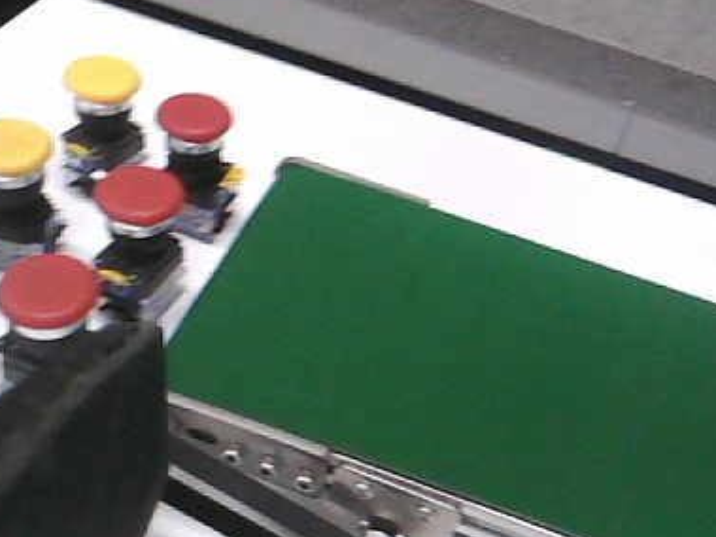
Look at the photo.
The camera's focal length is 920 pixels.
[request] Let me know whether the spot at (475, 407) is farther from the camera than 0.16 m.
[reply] yes
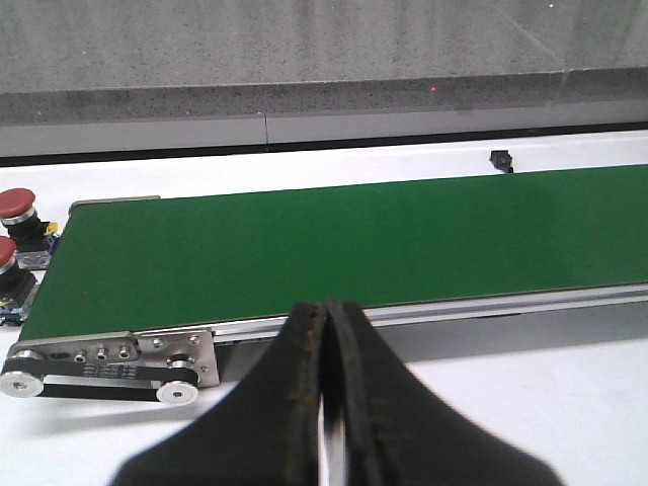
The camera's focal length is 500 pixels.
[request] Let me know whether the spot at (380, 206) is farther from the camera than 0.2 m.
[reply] yes
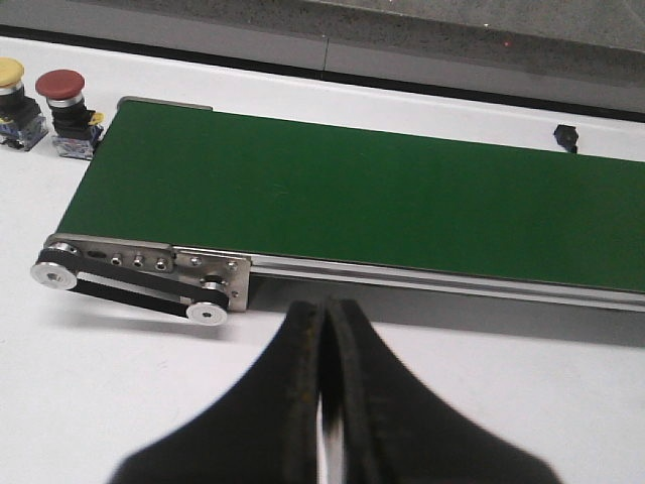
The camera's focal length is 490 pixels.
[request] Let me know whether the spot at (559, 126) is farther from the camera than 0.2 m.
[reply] yes
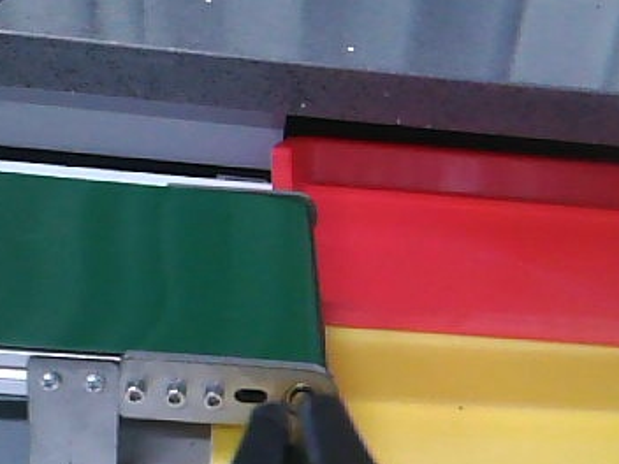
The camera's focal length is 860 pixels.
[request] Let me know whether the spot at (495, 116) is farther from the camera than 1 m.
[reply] no
